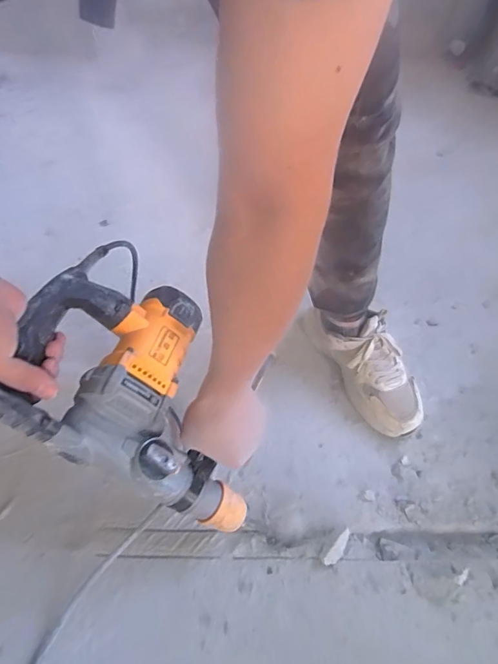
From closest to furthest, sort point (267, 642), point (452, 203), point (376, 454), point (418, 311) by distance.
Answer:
1. point (267, 642)
2. point (376, 454)
3. point (418, 311)
4. point (452, 203)

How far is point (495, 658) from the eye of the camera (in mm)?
506

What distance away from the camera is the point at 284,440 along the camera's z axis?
0.68 meters

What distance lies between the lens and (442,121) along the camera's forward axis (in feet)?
4.50

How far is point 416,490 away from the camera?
0.63 m

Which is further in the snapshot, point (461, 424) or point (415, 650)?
point (461, 424)

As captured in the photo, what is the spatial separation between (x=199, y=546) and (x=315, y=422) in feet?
0.85

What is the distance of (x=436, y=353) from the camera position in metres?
0.82

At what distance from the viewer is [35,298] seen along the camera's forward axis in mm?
456

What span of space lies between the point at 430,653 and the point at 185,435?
0.39 metres

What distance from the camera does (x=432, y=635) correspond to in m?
0.52

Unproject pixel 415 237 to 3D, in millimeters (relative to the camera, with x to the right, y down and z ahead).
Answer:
(416, -236, 1073)

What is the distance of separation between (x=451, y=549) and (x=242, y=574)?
0.30m

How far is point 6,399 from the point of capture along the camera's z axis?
1.310 ft

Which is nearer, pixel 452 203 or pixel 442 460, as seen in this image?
pixel 442 460

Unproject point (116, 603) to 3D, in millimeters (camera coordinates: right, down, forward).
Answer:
(-161, 329, 523)

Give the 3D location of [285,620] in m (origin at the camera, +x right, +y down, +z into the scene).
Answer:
(0.044, 0.352, 0.525)

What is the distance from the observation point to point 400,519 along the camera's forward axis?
603 millimetres

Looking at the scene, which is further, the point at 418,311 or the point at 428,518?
the point at 418,311

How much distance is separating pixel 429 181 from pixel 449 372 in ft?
2.44

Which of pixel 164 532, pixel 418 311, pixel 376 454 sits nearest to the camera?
pixel 164 532

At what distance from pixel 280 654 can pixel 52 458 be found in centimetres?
38.4

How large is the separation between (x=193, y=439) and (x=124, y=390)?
9.6 centimetres
